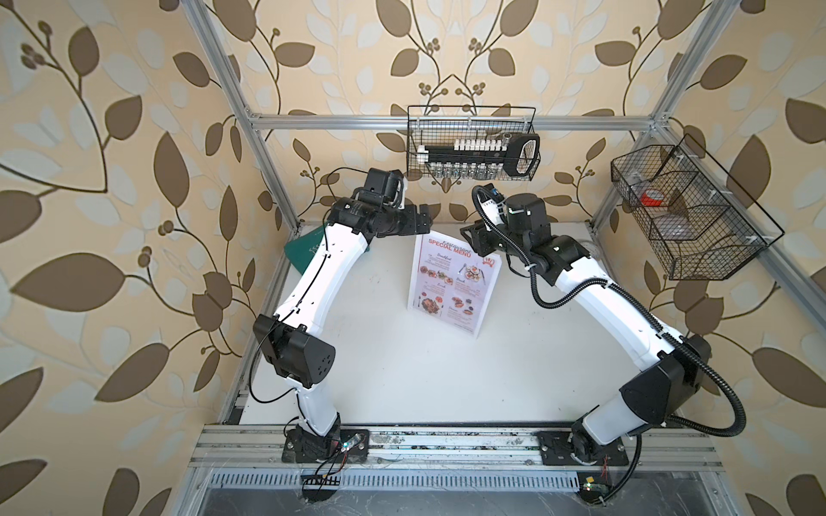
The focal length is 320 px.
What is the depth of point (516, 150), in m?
0.84
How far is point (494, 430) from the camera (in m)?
0.79
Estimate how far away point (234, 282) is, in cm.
91.3
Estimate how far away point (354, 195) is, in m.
0.60
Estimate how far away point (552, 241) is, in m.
0.56
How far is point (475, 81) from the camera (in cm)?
86.3
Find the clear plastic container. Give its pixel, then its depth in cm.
(670, 228), 73.9 cm
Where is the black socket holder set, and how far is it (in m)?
(516, 155), 0.858 m
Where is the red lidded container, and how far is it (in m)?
(651, 198), 0.822 m
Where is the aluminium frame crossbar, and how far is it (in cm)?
(252, 121), 93.0 cm
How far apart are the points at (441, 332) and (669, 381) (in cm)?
59.8
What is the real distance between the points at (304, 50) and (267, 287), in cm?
74.3
